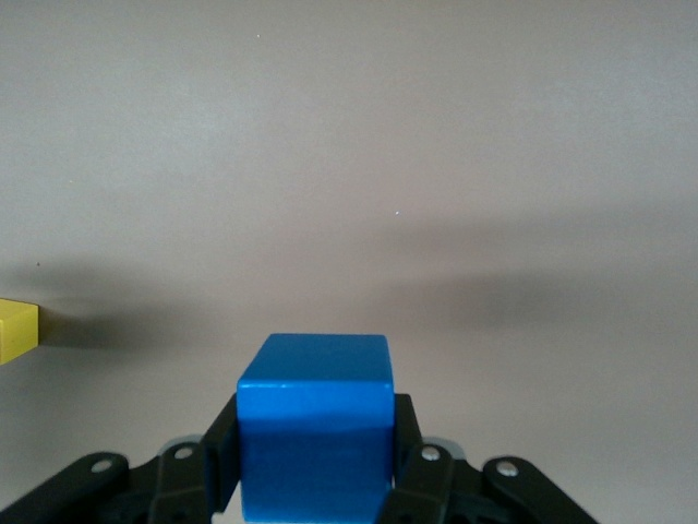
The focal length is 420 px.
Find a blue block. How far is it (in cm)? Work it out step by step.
Position in the image: (316, 395)
Edge pixels: (239, 428), (392, 428)
Apparent span = 392 − 239 = 153 px
Physical span ≈ 4.8 cm
Depth = focal length × physical span ÷ apparent span = 420 × 4.8 ÷ 153 = 13.2 cm
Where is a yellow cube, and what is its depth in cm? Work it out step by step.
Position in the image: (17, 316)
Edge pixels: (19, 302), (19, 355)
Apparent span = 355 − 302 = 53 px
Physical span ≈ 5.5 cm
Depth = focal length × physical span ÷ apparent span = 420 × 5.5 ÷ 53 = 43.6 cm
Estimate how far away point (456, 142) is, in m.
0.410
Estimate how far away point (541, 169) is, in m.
0.413
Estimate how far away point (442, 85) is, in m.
0.399
